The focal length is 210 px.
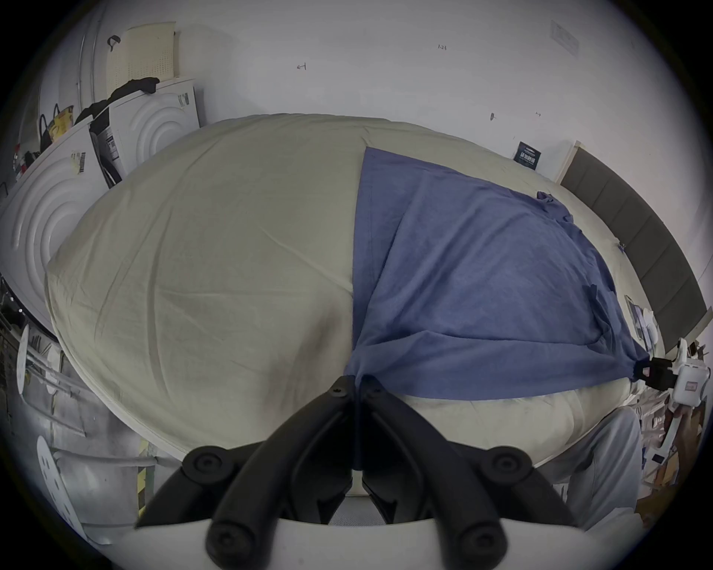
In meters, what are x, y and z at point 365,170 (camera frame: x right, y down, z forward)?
(0.014, -0.199, 0.328)

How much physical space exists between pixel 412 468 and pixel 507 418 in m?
0.153

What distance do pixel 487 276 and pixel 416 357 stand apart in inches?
5.18

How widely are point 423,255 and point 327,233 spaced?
0.350 ft

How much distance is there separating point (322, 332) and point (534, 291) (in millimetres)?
250

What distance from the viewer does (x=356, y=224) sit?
24.3 centimetres

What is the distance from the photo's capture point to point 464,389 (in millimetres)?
141

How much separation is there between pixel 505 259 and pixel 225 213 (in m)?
0.376

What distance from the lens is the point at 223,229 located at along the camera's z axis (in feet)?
0.734

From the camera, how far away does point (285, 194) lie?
275 mm

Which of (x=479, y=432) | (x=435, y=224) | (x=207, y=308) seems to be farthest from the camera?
(x=435, y=224)

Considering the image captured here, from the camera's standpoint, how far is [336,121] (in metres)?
0.615

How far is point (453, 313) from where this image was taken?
0.585ft

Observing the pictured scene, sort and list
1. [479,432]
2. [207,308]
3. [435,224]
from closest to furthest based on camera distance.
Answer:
1. [479,432]
2. [207,308]
3. [435,224]

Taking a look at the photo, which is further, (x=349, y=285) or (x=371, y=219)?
(x=371, y=219)

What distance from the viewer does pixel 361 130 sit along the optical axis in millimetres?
542

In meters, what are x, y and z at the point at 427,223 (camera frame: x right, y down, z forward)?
(0.089, -0.079, 0.250)

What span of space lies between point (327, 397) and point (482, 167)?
676 mm

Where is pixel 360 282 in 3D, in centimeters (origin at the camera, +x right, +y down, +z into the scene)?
(0.3, -0.3, 19.4)

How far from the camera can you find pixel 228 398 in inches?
4.82

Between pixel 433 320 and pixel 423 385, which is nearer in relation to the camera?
pixel 423 385

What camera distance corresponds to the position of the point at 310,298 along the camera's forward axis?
0.180 meters

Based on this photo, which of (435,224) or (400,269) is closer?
(400,269)
